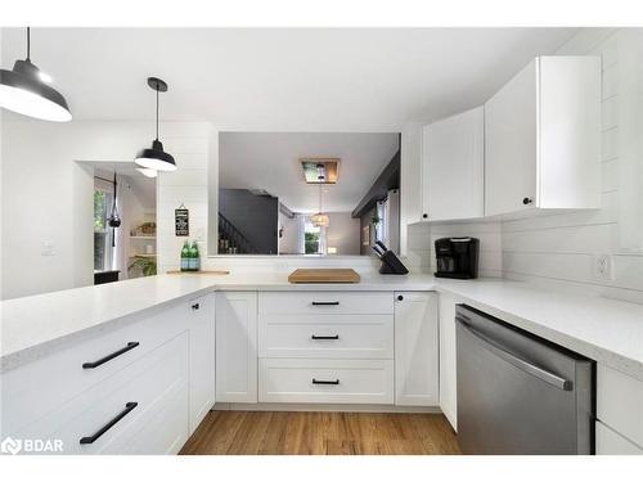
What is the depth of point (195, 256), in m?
2.346
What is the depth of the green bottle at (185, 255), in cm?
232.8
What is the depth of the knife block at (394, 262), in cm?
218.8
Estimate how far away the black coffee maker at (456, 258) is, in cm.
197.3
